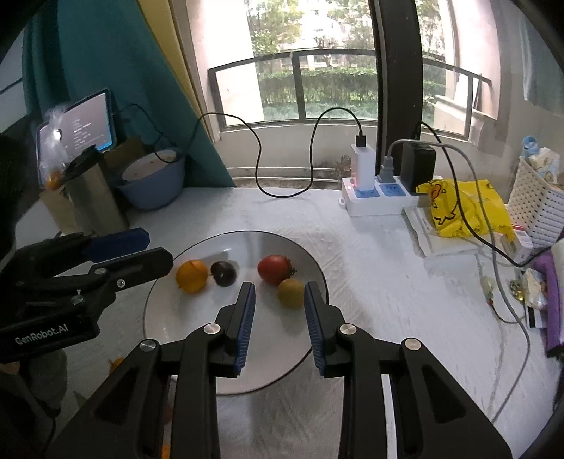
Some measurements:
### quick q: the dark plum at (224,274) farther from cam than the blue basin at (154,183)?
no

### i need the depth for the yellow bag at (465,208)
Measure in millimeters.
171 millimetres

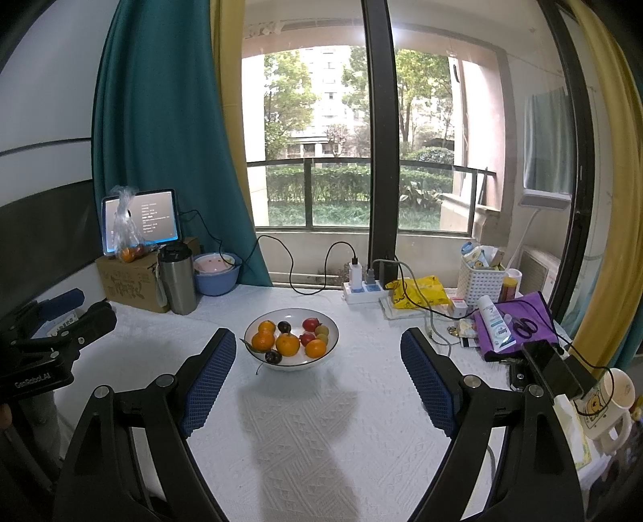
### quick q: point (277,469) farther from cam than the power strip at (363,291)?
no

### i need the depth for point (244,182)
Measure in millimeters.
568 millimetres

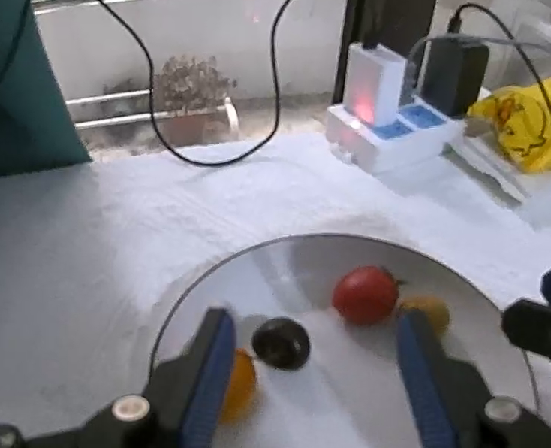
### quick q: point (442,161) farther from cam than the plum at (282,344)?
yes

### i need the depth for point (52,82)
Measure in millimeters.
284 millimetres

